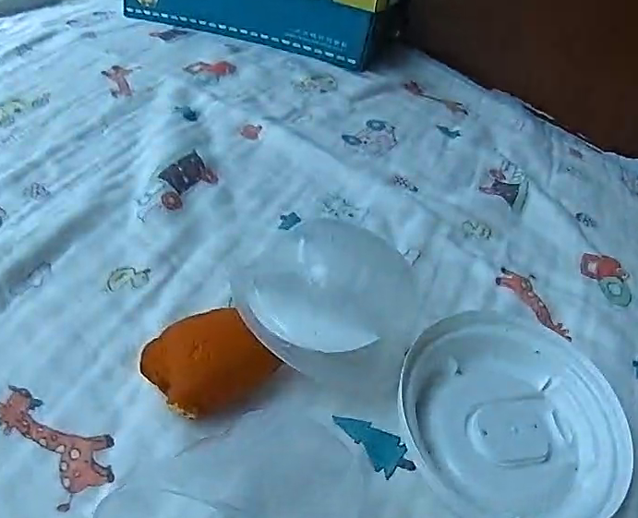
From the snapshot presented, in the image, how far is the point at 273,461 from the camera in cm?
17.1

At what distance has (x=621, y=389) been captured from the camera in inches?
9.02

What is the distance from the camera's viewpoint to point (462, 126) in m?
0.398

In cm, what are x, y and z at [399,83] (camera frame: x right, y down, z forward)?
(6.4, -13.9, 43.1)

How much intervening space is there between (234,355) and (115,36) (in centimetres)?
35.1

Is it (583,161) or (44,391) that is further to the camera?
(583,161)

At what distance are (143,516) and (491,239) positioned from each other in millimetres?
223

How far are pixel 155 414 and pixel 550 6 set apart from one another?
1.410 feet

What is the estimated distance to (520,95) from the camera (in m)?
0.463

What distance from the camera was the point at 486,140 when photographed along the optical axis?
15.30 inches

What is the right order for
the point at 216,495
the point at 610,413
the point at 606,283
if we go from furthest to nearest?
the point at 606,283 → the point at 610,413 → the point at 216,495

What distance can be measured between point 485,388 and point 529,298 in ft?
0.226

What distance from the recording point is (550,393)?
0.720 ft

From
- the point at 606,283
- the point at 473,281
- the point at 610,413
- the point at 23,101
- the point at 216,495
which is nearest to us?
the point at 216,495

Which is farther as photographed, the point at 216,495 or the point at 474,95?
the point at 474,95

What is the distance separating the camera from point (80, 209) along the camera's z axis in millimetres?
245

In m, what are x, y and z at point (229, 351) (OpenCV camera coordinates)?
(-0.029, 0.029, 0.178)

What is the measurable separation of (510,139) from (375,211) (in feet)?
0.561

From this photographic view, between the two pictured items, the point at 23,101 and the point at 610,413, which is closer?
the point at 610,413

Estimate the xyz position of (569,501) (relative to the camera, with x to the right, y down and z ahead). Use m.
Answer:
(0.095, 0.083, 0.181)

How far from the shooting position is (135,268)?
8.78 inches

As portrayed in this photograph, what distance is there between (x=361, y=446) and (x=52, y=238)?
0.154 metres

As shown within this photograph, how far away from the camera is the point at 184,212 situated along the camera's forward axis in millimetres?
255
